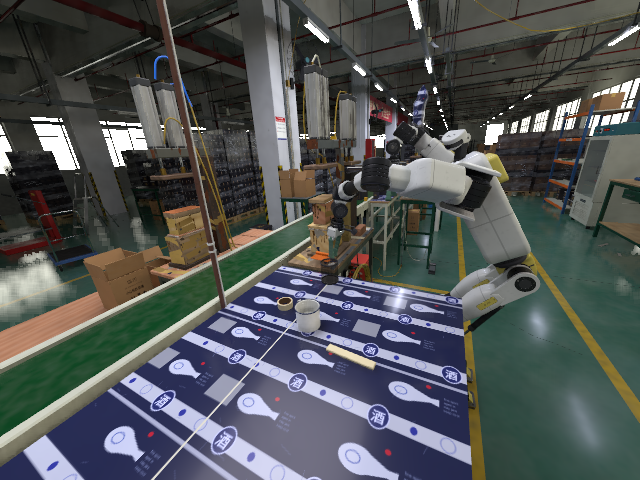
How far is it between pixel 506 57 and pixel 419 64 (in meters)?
2.984

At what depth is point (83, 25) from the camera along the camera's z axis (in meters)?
4.927

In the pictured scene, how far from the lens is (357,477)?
0.453 m

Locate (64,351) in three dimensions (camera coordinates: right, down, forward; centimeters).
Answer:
(-84.0, 36.7, 80.7)

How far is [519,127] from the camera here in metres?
22.754

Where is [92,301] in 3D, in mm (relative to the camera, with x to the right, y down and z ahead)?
(-1460, 395, 1576)

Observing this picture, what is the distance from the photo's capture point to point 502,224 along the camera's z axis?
101.2 centimetres

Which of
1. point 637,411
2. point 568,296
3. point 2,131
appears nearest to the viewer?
point 637,411

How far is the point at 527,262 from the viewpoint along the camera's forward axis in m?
1.159

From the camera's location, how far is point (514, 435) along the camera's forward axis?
127.3 cm

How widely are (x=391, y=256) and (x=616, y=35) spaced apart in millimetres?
5783

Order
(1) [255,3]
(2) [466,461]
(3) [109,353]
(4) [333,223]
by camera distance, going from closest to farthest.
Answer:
1. (2) [466,461]
2. (3) [109,353]
3. (4) [333,223]
4. (1) [255,3]

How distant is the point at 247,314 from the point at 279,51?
4.114m

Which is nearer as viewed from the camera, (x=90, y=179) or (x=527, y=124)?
(x=90, y=179)

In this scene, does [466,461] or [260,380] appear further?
[260,380]

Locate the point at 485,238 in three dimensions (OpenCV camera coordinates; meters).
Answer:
(0.715, -0.006, 1.061)

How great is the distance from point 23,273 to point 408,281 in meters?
5.452

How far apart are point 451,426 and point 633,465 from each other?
1458 millimetres

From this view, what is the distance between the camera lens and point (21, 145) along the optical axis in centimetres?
851.3

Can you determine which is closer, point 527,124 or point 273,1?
point 273,1

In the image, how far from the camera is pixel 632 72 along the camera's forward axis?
8.560 metres

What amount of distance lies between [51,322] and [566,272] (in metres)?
4.523

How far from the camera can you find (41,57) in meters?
5.918
